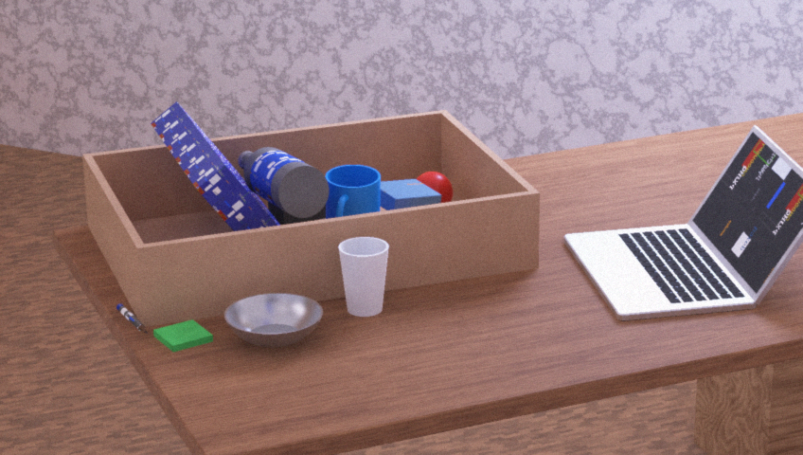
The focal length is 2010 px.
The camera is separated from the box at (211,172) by 286 cm.
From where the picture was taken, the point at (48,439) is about 443 cm away.
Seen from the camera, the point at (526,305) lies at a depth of 287 cm.
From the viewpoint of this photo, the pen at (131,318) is 282 cm away.
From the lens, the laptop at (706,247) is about 303 cm away.
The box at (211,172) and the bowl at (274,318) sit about 23 cm from each other.
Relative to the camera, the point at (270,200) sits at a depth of 295 cm.
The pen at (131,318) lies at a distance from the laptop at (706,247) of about 87 cm.
